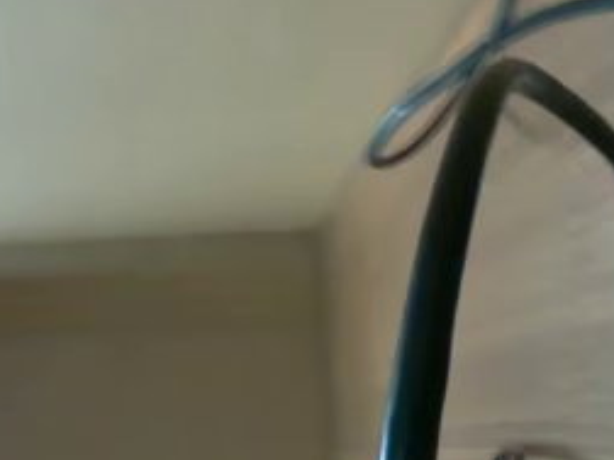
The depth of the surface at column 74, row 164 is 28 in.
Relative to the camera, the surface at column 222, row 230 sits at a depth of 40 in.
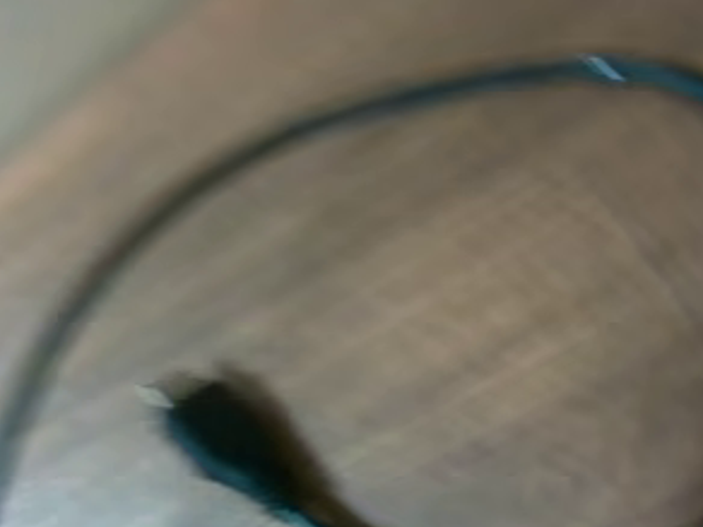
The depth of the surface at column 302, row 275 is 9 in.
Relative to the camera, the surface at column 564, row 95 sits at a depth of 8 in.
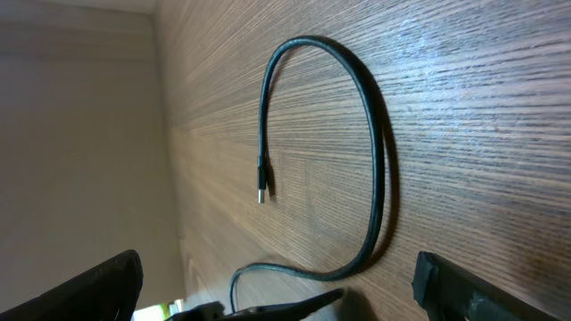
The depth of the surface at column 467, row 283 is 3 in.
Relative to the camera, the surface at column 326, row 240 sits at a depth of 8 in.
